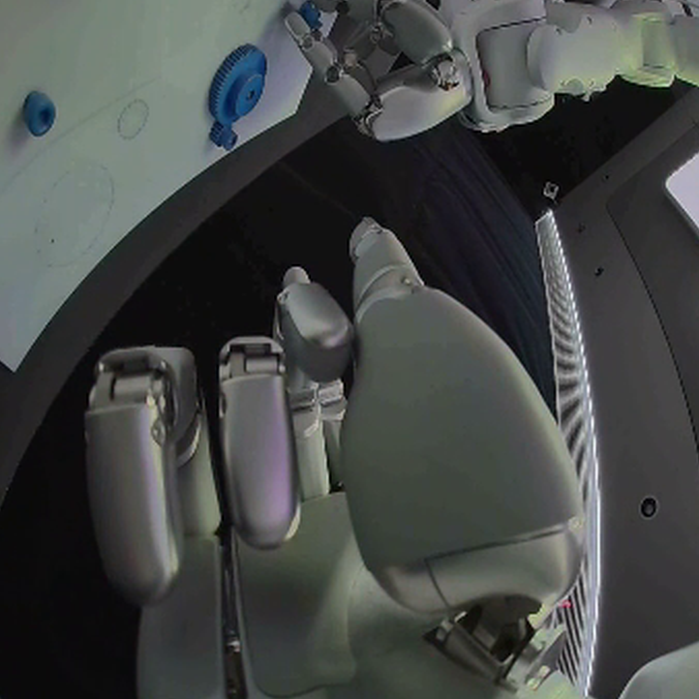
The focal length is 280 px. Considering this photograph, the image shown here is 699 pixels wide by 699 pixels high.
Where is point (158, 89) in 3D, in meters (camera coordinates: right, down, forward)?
(-0.128, -0.130, 0.125)

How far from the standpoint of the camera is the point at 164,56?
11.1cm

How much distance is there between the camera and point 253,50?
0.166 meters

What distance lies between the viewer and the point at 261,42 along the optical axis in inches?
6.85

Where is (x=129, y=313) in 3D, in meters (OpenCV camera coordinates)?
(-0.247, -0.028, 0.256)

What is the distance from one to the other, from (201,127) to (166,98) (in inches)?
2.23

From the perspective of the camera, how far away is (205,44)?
130 mm

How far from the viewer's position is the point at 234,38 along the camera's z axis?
0.482 feet

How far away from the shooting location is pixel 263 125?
0.935ft

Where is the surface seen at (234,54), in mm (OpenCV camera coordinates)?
(-94, -180, 158)

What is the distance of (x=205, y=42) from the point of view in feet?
0.423

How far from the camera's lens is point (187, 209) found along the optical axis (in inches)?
11.38

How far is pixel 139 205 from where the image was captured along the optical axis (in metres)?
0.181
